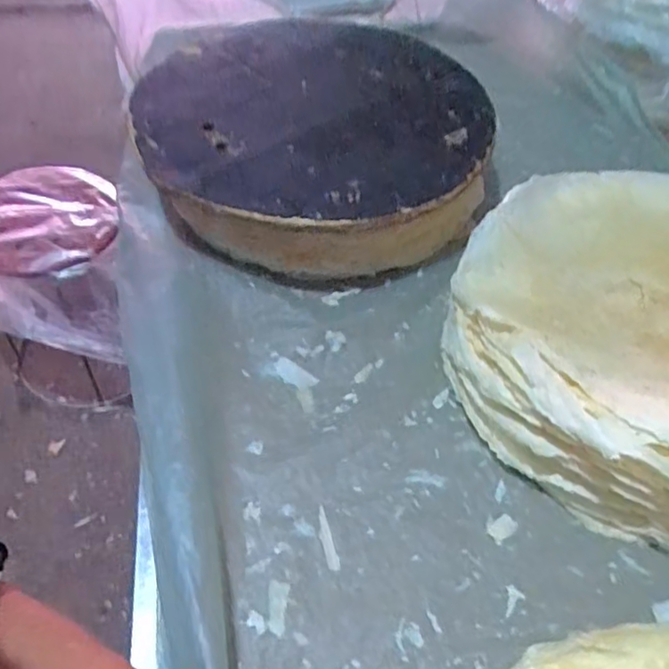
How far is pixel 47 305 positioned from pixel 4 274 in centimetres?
9.4

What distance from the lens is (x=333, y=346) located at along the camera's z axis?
61.1 centimetres

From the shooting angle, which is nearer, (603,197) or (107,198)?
(603,197)

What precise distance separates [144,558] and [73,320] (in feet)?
2.741

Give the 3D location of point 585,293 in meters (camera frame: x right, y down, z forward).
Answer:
(0.246, -0.040, 0.594)

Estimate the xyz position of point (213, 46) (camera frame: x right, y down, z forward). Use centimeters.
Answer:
(-15.5, -36.8, 78.1)

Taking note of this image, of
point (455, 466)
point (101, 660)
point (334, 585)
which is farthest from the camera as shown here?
point (455, 466)

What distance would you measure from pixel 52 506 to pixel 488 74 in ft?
4.029

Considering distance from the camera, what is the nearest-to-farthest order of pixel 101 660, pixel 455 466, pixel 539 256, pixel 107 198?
pixel 101 660 → pixel 455 466 → pixel 539 256 → pixel 107 198

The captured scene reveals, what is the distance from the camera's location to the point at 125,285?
621 millimetres

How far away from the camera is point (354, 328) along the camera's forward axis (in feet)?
2.051

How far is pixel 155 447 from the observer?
50.8 cm

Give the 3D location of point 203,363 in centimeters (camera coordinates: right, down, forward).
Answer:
(-12.4, 2.8, 57.9)

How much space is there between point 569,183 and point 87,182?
1024mm

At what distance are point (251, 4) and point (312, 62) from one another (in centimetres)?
39.0

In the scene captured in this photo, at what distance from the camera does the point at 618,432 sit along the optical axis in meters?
0.447

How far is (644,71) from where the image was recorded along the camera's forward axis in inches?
33.76

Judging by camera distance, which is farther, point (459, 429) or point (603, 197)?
point (603, 197)

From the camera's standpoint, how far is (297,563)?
1.578 ft

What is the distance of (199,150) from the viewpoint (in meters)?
0.665

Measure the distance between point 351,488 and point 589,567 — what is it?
0.202m

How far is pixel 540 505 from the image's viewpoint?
52.1 cm

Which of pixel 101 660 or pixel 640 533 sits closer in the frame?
pixel 101 660
